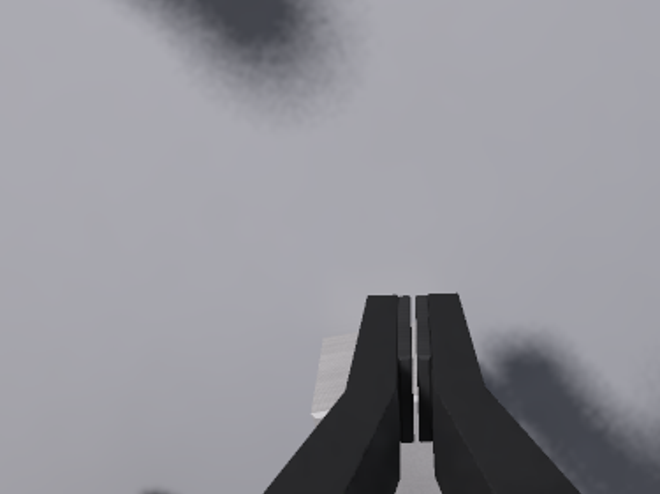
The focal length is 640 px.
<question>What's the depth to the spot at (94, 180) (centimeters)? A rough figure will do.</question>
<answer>18</answer>
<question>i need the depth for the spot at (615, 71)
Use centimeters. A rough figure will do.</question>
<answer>15</answer>
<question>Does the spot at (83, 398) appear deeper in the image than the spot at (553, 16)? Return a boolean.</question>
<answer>True</answer>
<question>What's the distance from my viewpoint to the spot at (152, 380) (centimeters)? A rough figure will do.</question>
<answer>21</answer>
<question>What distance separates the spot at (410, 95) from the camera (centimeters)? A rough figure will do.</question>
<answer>16</answer>
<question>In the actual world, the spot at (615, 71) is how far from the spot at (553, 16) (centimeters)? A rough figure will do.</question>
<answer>2</answer>
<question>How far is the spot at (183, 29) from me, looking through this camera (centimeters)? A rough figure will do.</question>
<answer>16</answer>
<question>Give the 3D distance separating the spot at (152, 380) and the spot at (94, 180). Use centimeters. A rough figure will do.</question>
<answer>7</answer>
